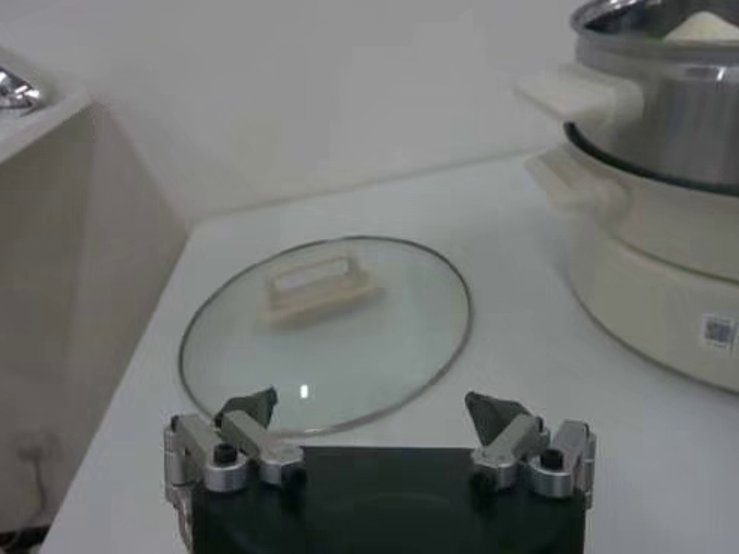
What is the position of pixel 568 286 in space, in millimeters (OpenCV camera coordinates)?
(179, 9, 450)

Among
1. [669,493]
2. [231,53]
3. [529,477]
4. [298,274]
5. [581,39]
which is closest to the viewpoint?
[529,477]

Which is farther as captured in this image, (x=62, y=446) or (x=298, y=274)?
(x=62, y=446)

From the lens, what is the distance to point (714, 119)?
247mm

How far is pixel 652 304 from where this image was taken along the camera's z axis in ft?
1.10

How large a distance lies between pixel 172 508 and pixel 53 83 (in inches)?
21.26

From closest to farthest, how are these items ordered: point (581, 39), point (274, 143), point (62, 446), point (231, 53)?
point (581, 39)
point (231, 53)
point (274, 143)
point (62, 446)

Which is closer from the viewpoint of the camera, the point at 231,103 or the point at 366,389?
the point at 366,389

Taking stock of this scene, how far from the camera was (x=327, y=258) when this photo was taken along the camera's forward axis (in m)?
0.45

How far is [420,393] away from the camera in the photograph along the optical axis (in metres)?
0.38

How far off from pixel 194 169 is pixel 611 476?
608mm

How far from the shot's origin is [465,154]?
695 millimetres

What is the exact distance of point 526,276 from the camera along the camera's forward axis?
1.556 feet

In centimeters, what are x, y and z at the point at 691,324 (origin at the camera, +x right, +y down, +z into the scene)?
(20.3, 3.0, 31.6)

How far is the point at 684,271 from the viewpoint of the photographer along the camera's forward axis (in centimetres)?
30.7

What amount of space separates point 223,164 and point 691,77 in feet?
1.86

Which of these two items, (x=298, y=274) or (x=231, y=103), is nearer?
(x=298, y=274)

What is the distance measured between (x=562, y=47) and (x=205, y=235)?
52.1 centimetres

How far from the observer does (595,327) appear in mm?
404

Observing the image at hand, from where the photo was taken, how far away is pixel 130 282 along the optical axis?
77.3 cm

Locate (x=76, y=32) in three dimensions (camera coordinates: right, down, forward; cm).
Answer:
(-35.0, -29.1, 57.5)

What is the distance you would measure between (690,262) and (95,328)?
84.1 centimetres

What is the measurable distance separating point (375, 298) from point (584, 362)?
195 mm
